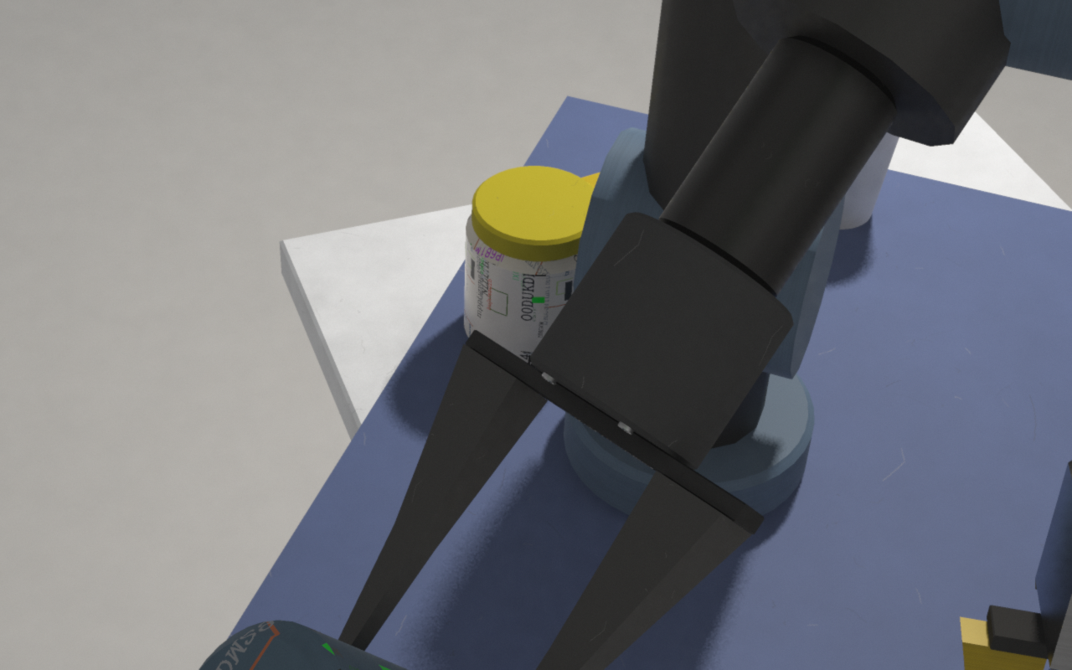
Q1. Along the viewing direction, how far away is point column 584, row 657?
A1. Depth: 48.7 cm.

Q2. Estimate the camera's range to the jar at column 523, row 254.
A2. The camera is 95.3 cm from the jar at column 523, row 254.

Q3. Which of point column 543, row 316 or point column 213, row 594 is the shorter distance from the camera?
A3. Point column 543, row 316 is closer to the camera.

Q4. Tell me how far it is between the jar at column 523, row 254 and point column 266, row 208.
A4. 162.9 cm

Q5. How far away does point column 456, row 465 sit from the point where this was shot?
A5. About 53.7 cm from the camera.

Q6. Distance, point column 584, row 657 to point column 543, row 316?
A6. roughly 50.1 cm

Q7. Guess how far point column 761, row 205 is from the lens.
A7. 50.3 cm.

